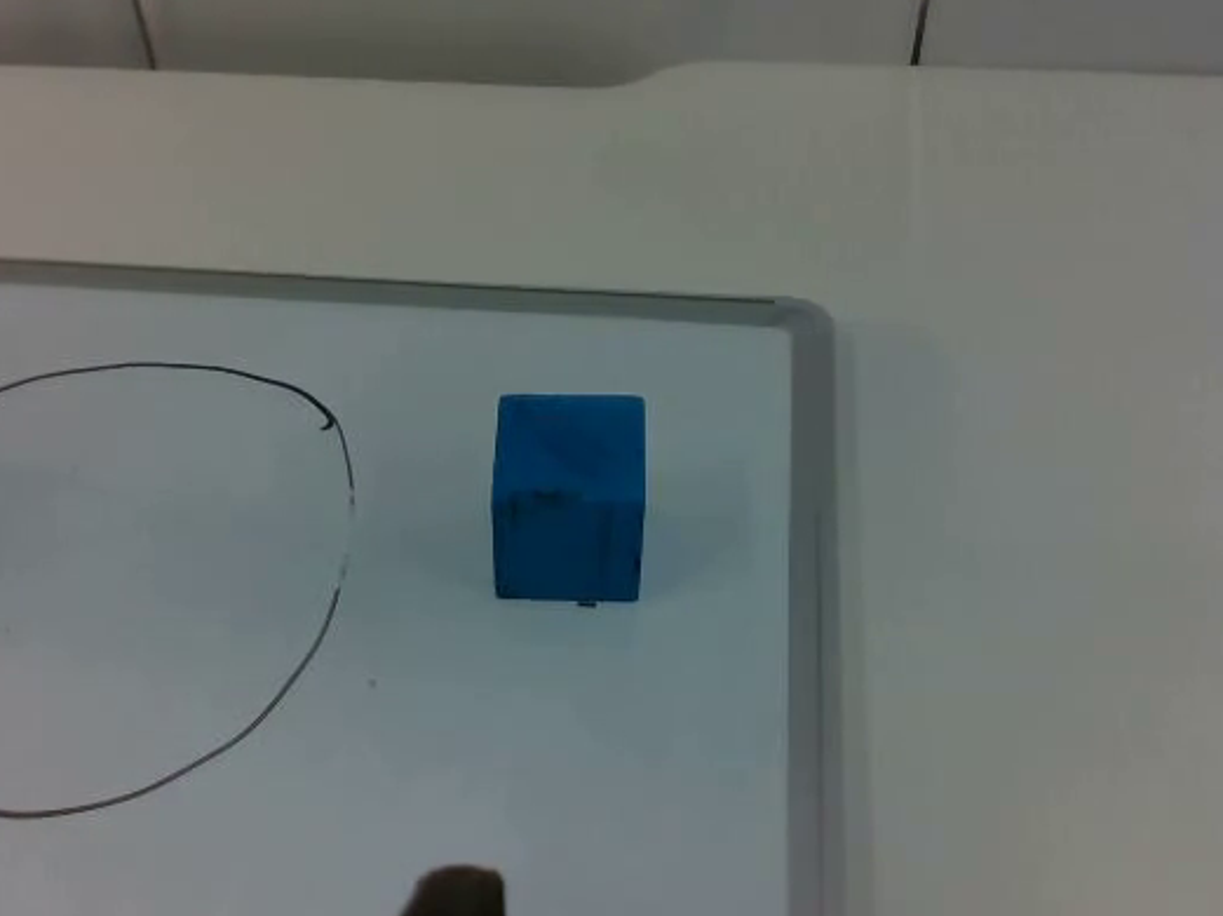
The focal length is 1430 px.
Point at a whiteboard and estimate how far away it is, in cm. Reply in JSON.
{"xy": [102, 567], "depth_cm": 50.8}
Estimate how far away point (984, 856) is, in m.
0.43
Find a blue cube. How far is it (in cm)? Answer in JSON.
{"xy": [571, 449], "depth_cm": 46.6}
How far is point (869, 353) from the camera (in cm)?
57.9
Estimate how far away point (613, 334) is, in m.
0.58
